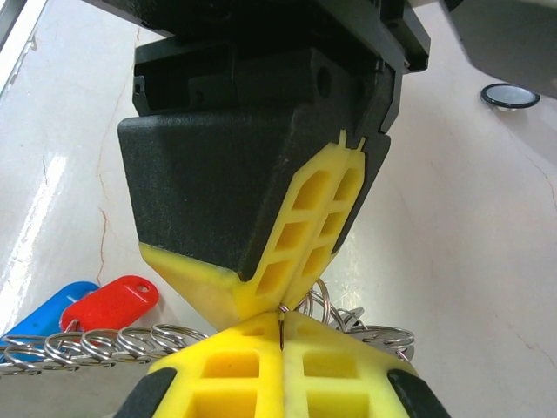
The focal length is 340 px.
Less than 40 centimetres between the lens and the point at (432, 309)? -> Yes
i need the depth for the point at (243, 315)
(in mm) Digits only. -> 82
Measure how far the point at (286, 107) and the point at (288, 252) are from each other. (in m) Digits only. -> 0.035
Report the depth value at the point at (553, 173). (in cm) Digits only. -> 30.9
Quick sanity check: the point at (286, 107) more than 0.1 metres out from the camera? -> No
